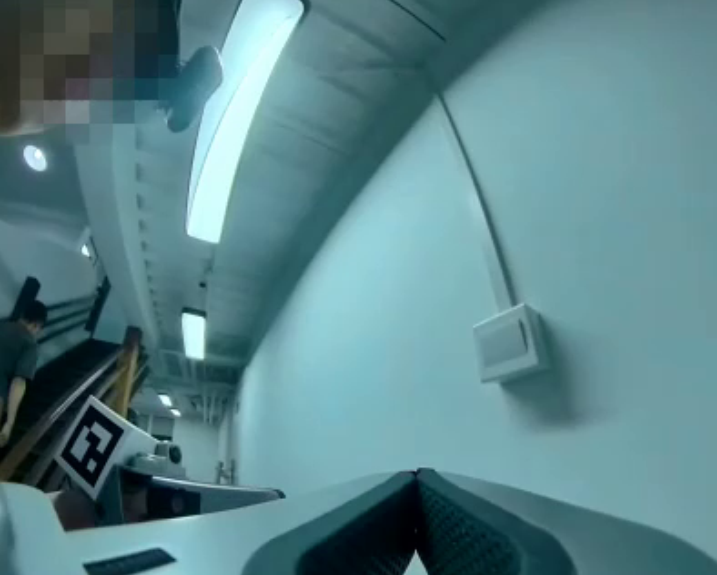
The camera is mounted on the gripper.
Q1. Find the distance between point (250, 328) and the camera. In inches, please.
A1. 124.5 inches.

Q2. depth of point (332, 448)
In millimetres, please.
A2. 742 millimetres.

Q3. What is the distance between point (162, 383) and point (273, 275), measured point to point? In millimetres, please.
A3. 3323 millimetres.

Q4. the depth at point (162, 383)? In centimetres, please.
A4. 394.0 centimetres.

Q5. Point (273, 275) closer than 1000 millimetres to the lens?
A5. No.

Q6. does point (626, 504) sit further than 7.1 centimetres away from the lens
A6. Yes.

